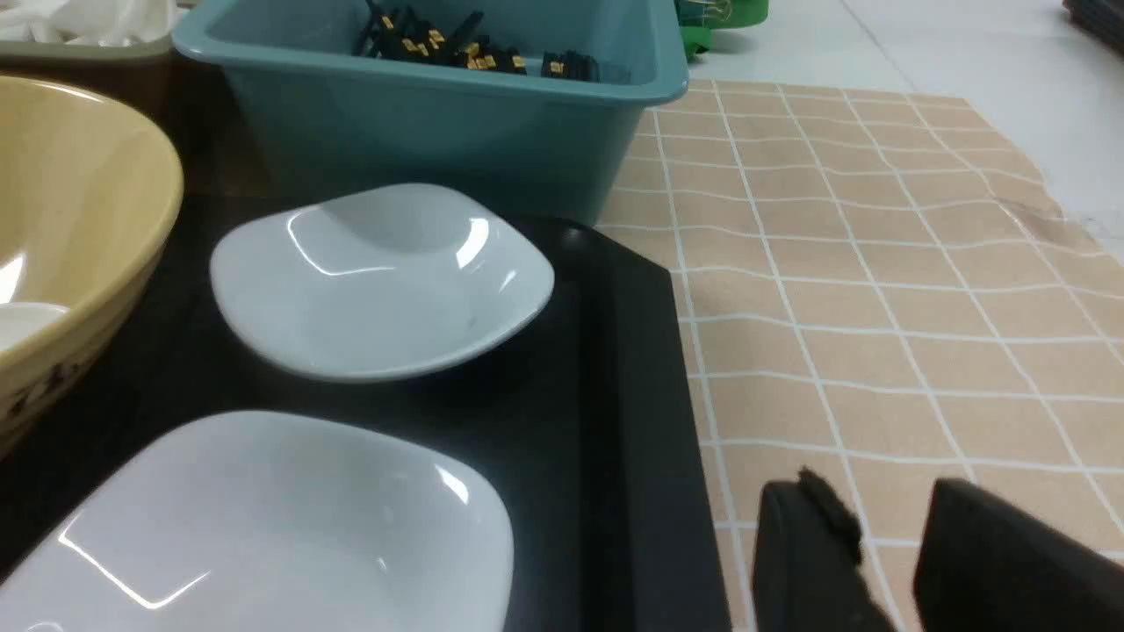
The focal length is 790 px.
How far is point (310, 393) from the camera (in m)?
0.311
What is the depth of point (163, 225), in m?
0.249
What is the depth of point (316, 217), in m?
0.359
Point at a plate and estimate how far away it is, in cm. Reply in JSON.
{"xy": [376, 283], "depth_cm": 35.7}
